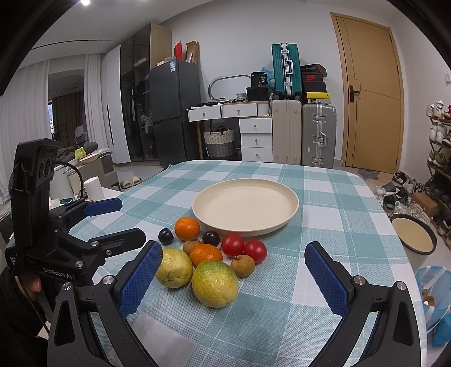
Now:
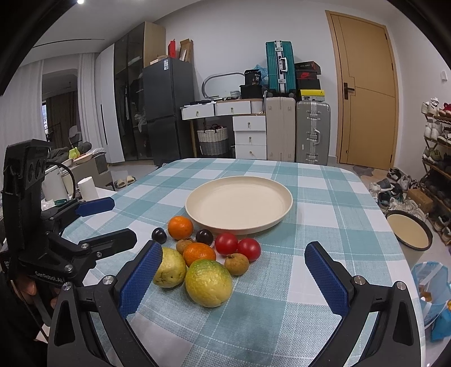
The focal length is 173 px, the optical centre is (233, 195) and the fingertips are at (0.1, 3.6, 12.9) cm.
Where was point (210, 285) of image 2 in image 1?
[217, 286]
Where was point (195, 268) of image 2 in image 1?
[202, 268]
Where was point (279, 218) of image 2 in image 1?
[285, 220]
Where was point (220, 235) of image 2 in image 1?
[227, 237]
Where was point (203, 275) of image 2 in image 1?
[210, 276]
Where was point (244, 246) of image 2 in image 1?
[250, 248]
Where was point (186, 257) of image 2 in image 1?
[193, 258]
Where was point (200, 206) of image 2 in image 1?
[207, 207]
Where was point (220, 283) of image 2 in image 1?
[227, 284]
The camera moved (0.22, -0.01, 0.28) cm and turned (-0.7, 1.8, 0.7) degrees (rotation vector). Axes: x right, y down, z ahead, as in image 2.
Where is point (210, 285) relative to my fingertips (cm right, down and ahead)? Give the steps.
Match in image 1: (217, 286)
Lens distortion: too large to triangulate
Depth by eye ≈ 14.0 cm
Right of the camera ≈ -2.1 cm
Down from the camera ≈ 8.1 cm
Offset = (right, down, depth) − fingertips = (-2.1, 8.1, 14.0) − (0.1, 3.6, 12.9) = (-2.2, 4.5, 1.1) cm
Between the fingers? no
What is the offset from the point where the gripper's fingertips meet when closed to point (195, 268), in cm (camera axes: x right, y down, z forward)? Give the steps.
Match in image 1: (202, 268)
Lens distortion: small
With the camera's turn undone = (202, 268) rotated by (0.7, -1.8, -0.7) degrees = (197, 266)
Parallax in x = 197 − 195 = 2 px, too small to triangulate
Depth by eye ≈ 15.4 cm
Right of the camera ≈ -3.7 cm
Down from the camera ≈ 7.0 cm
Offset = (right, down, depth) − fingertips = (-3.7, 7.0, 15.4) − (0.1, 3.6, 12.9) = (-3.8, 3.4, 2.5) cm
Between the fingers? no
